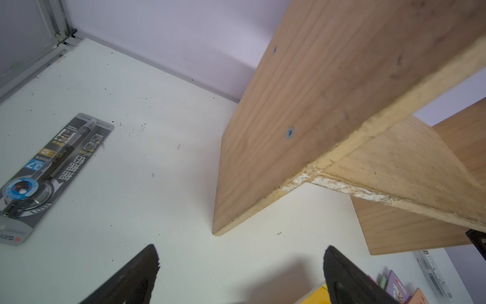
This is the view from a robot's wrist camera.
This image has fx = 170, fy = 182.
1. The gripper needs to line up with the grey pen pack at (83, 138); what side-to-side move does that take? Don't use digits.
left twenty-five centimetres
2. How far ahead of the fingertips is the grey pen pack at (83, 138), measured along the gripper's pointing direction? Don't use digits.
nineteen centimetres
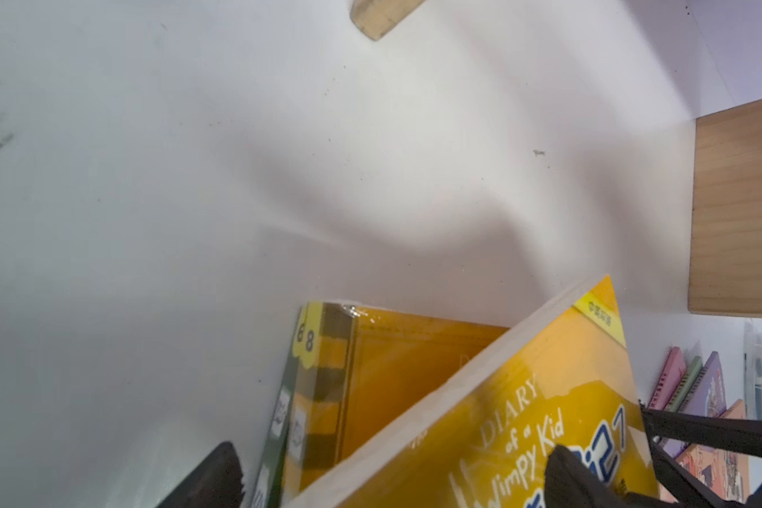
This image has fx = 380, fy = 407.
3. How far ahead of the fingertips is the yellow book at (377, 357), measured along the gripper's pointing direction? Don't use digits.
three centimetres
